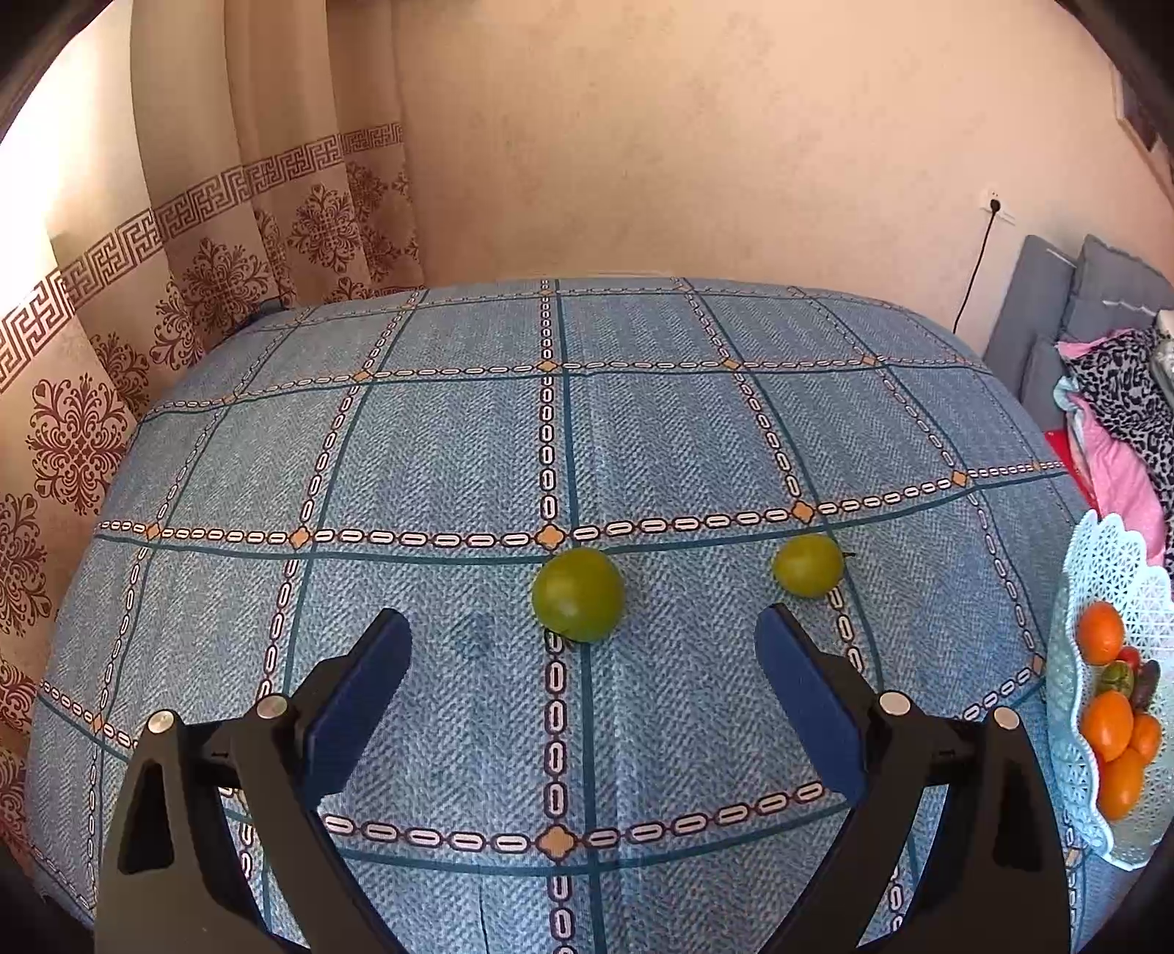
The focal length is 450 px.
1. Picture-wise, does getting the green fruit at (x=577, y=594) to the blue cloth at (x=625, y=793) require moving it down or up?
Down.
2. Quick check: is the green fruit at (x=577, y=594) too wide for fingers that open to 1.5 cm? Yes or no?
Yes.
